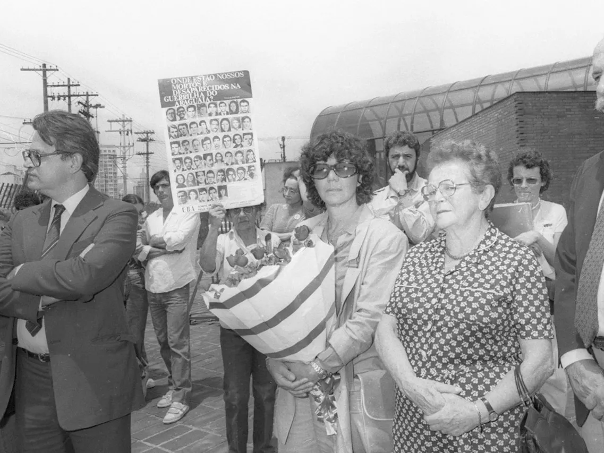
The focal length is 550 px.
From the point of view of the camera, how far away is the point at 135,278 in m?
5.54

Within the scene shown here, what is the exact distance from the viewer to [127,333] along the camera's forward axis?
2.64 metres

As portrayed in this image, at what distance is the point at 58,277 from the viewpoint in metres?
2.34

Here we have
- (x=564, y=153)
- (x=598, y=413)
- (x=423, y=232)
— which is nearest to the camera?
(x=598, y=413)

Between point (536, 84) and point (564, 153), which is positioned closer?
point (564, 153)

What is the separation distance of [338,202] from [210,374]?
404cm

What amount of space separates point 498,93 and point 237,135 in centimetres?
1996

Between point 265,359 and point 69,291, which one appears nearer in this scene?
point 69,291

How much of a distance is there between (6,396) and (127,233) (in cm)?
93

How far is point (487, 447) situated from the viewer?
200cm

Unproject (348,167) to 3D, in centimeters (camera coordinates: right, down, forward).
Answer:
(24, -31, 284)

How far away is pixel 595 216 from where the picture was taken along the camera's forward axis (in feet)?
6.94

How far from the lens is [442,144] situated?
245 centimetres

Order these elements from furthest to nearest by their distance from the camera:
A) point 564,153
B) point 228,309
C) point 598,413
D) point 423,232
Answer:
point 564,153 → point 423,232 → point 228,309 → point 598,413

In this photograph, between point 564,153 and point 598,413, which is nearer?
point 598,413

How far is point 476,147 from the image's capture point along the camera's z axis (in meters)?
2.29

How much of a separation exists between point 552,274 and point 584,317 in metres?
1.07

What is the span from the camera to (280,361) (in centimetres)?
249

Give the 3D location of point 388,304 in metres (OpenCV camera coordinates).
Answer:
(0.36, 0.33, 2.29)

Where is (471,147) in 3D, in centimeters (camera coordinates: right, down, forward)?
(71, -33, 229)

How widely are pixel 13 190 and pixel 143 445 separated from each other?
37.7 feet

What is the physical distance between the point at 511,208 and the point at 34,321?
236cm

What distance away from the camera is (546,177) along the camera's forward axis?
14.2 ft
